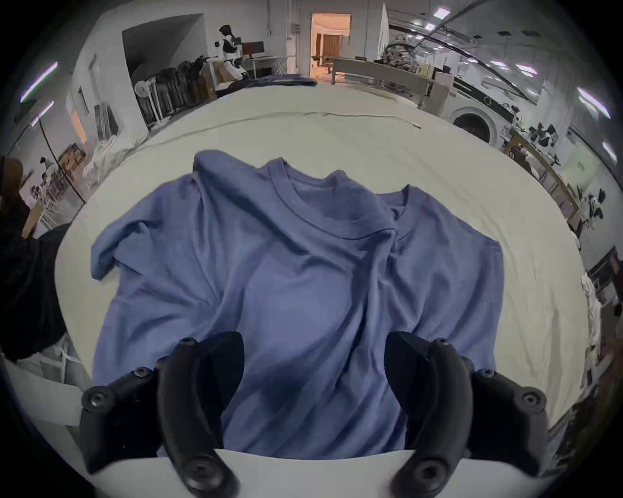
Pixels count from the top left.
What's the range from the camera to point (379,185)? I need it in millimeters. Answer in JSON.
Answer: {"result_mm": 216}
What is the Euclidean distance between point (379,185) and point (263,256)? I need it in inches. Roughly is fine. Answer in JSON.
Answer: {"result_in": 7}
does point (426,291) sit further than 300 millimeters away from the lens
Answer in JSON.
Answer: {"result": false}
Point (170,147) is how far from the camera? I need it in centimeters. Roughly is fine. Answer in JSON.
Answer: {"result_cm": 26}
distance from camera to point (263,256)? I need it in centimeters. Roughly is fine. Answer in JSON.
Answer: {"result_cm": 15}
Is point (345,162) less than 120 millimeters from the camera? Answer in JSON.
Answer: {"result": false}
